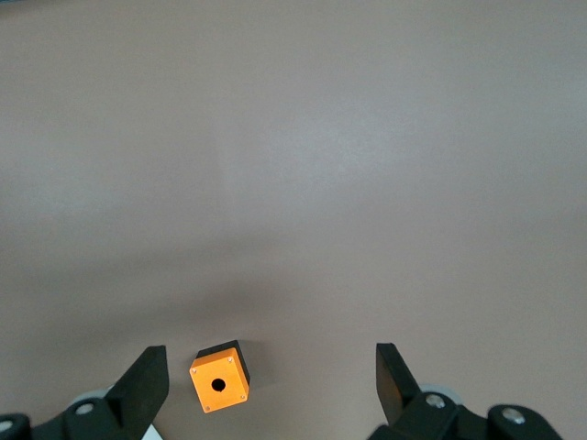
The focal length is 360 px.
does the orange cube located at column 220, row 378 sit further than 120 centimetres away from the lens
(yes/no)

no

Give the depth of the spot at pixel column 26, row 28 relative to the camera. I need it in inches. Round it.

I'd say 22 inches.

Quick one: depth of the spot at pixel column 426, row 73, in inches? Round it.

Looks like 23 inches.

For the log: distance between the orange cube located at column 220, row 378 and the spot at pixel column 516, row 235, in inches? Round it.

I'd say 22 inches.

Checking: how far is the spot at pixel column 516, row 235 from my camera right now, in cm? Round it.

Around 60 centimetres.

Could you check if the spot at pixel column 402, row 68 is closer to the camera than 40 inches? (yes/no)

yes

